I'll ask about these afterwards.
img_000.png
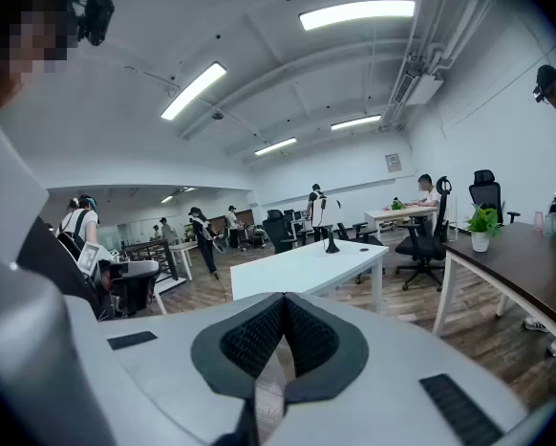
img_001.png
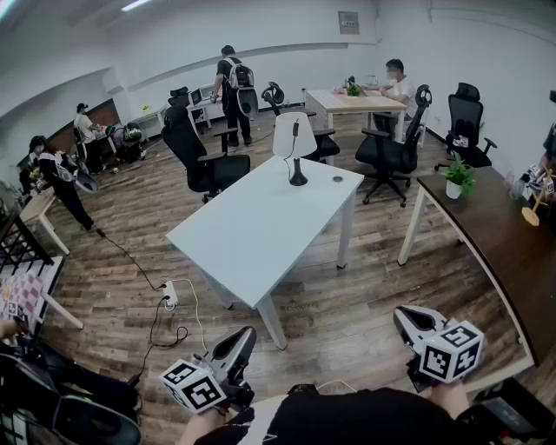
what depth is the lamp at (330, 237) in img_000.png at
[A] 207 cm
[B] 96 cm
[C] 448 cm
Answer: [B]
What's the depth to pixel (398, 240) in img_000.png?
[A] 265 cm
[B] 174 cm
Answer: [A]
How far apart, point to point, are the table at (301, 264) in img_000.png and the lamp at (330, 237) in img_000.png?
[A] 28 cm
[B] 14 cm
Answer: [A]
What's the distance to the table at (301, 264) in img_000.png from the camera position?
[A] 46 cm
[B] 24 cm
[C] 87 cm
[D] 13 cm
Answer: [C]
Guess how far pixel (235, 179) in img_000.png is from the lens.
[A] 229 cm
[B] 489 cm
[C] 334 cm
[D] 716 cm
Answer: [B]
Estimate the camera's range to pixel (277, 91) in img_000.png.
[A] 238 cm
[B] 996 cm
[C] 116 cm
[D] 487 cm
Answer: [A]
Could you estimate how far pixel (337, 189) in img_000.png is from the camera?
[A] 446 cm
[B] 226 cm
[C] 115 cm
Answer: [A]
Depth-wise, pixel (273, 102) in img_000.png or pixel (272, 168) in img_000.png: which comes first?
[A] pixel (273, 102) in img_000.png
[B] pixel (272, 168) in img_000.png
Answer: [A]
